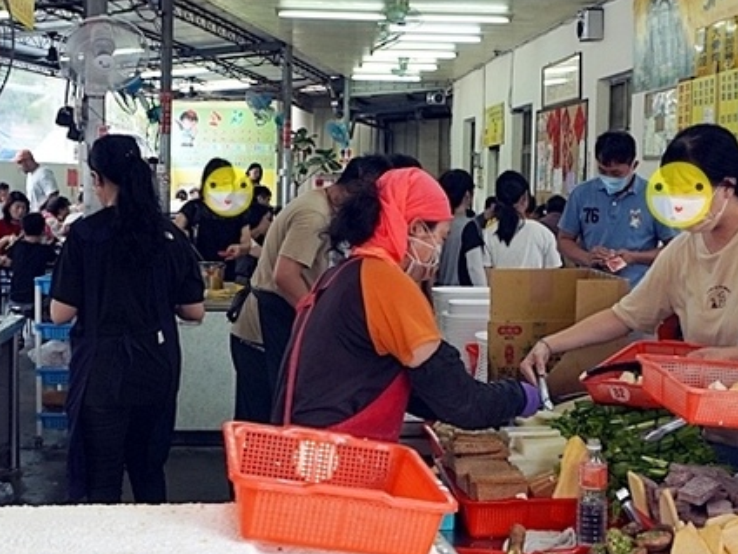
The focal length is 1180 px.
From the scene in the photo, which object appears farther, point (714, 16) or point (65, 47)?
point (714, 16)

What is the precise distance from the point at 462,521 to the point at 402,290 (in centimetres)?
64

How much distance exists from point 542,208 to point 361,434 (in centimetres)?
895

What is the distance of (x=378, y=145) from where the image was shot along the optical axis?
34.2m

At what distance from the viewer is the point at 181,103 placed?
3013cm

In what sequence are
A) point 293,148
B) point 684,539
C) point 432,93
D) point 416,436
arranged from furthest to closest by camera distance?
point 432,93, point 293,148, point 416,436, point 684,539

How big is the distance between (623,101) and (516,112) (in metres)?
5.03

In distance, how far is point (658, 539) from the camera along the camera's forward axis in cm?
266

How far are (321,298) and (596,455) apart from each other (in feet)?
2.92

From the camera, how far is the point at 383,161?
5.58 metres

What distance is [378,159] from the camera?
5.62 m

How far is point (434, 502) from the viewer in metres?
1.67

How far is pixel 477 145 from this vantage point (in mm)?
20787

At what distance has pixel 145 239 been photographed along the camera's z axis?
14.7 ft

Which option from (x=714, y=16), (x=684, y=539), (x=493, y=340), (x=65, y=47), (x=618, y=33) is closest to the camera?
(x=684, y=539)

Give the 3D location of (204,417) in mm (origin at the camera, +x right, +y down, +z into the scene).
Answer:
(-1077, 914, 7792)

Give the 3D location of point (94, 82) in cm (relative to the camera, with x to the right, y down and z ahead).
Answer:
(-150, -106, 643)

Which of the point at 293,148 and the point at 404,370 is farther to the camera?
the point at 293,148

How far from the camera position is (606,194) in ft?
25.0

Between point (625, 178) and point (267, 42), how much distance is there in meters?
13.2

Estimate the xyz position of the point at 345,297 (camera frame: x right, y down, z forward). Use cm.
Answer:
(-6, 5, 315)

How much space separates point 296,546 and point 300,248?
13.2 ft

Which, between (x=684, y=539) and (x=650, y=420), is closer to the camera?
(x=684, y=539)
